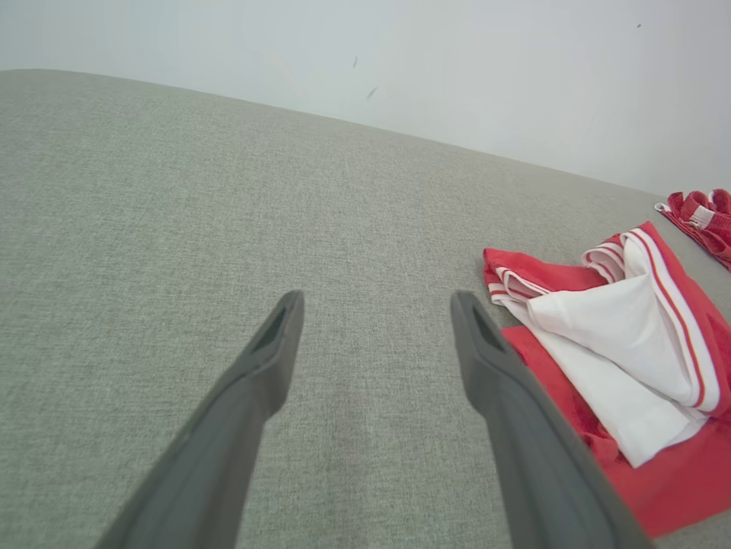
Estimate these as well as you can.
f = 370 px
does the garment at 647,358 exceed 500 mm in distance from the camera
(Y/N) N
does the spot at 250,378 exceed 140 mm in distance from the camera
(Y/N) N
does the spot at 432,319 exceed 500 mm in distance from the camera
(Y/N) N
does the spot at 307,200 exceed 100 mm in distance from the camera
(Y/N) Y
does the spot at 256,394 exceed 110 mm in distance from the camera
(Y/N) N
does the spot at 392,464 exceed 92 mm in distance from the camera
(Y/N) Y
